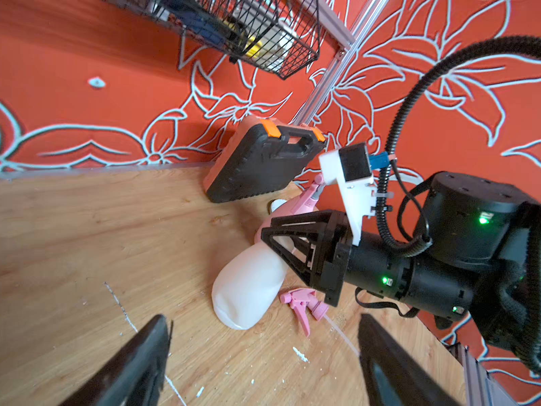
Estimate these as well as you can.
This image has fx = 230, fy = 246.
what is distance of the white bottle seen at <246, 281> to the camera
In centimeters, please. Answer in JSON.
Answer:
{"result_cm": 29.5}
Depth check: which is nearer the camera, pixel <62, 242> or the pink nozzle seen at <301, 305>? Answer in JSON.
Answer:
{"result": "pixel <62, 242>"}
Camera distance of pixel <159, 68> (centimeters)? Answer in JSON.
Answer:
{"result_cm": 36.3}
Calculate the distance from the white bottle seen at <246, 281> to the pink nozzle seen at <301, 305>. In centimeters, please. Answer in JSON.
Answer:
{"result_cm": 16.1}
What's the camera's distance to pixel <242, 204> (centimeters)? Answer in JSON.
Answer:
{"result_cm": 52.7}
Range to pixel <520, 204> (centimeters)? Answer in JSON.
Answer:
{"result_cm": 16.9}
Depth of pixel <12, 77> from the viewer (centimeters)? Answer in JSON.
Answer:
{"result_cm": 25.7}
